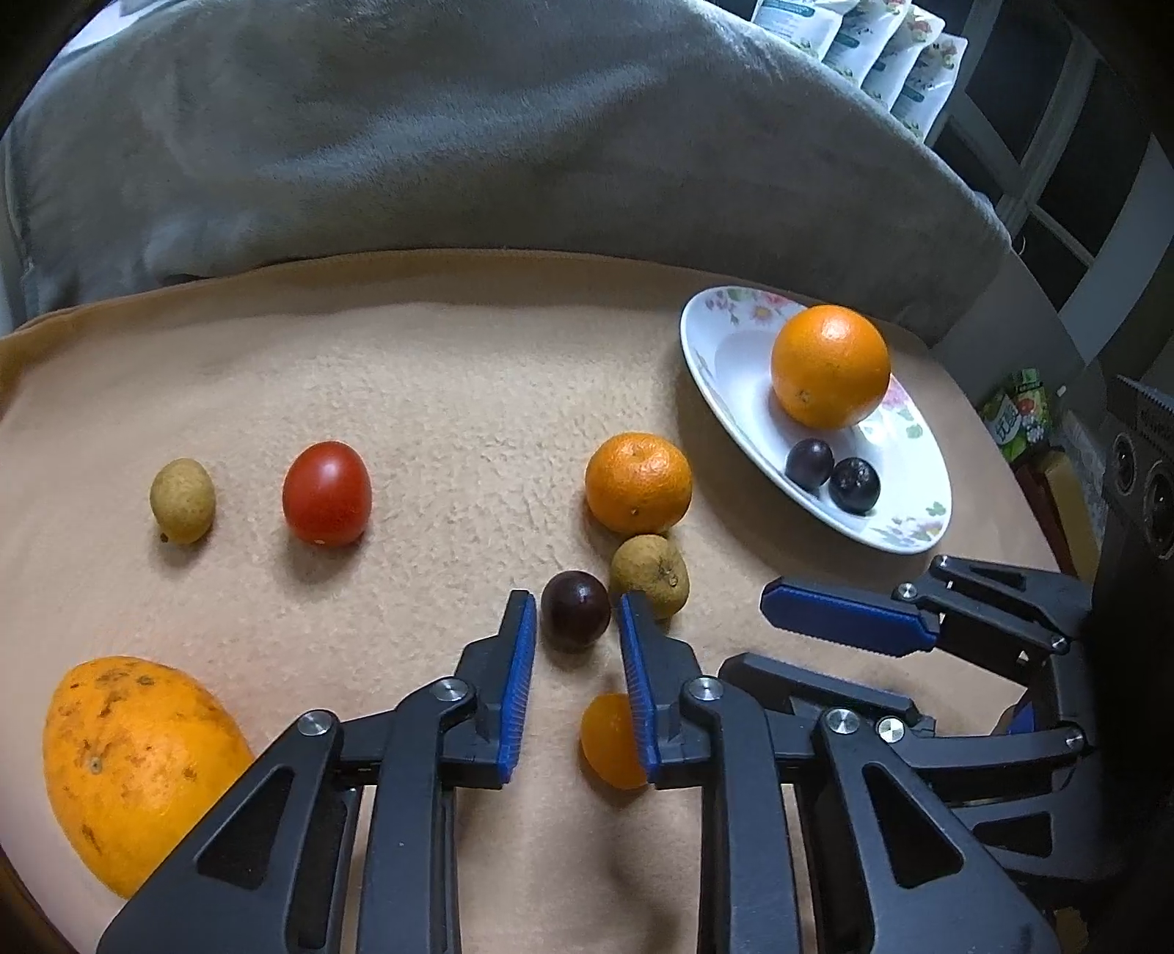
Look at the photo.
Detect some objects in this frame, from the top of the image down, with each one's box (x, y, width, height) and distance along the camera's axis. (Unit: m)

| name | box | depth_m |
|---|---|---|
| white floral plate | [680, 287, 272, 267] | 0.226 |
| small orange fruit | [771, 305, 120, 125] | 0.178 |
| small orange fruit | [585, 432, 108, 104] | 0.141 |
| dark purple grape | [784, 438, 51, 56] | 0.182 |
| red tomato | [282, 441, 90, 106] | 0.118 |
| dark purple grape | [828, 457, 52, 58] | 0.183 |
| dark purple grape | [541, 570, 70, 82] | 0.124 |
| small orange fruit | [580, 693, 66, 97] | 0.104 |

